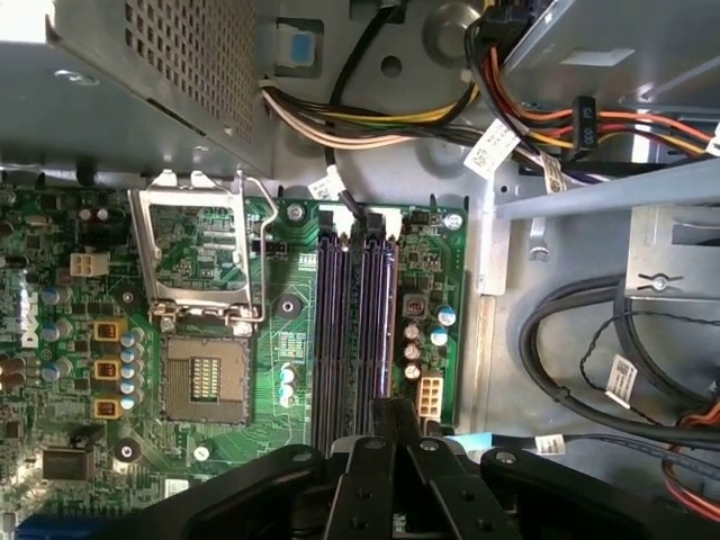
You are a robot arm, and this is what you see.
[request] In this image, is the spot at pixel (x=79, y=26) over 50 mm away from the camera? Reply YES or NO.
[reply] YES.
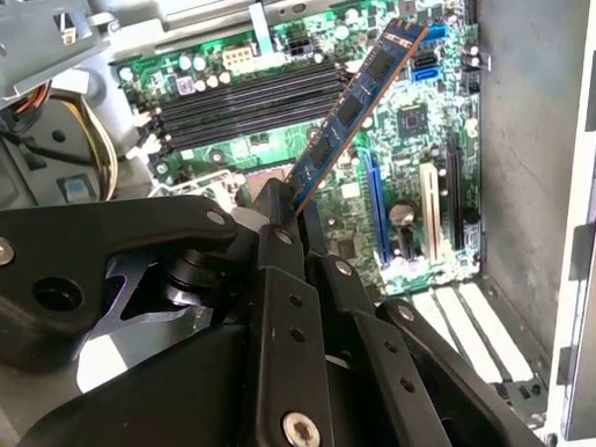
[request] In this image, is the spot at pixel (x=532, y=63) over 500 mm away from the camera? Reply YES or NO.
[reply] NO.
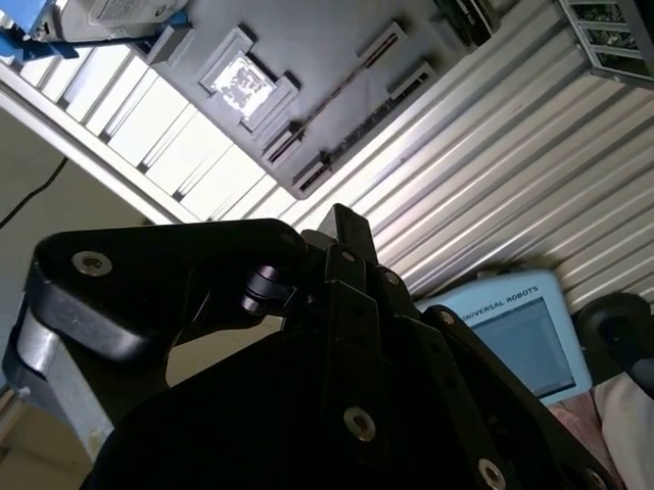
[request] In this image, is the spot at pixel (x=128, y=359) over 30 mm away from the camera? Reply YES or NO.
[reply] YES.
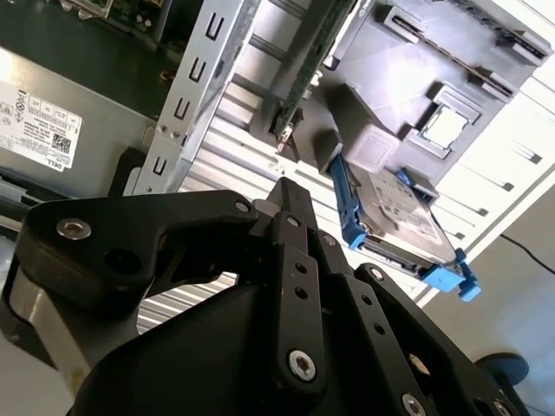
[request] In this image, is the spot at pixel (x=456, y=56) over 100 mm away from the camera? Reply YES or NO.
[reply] YES.
